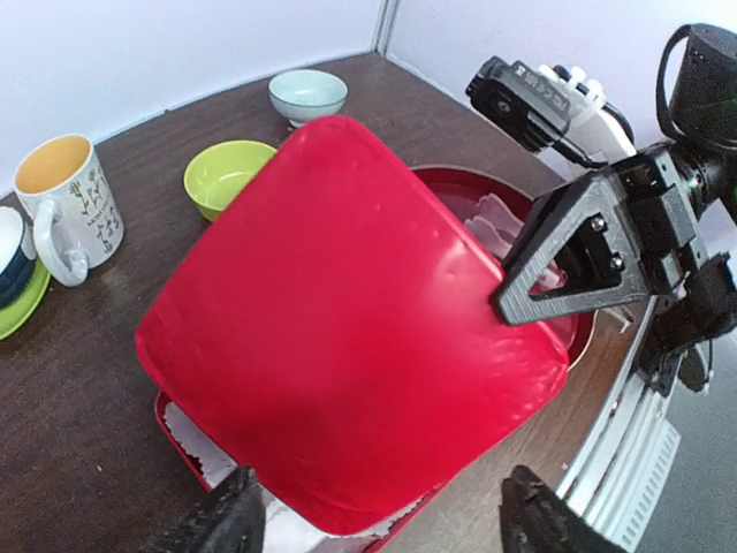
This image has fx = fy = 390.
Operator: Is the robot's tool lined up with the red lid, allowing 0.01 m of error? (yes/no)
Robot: no
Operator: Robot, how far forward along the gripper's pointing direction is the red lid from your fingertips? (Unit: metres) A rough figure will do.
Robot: 0.09 m
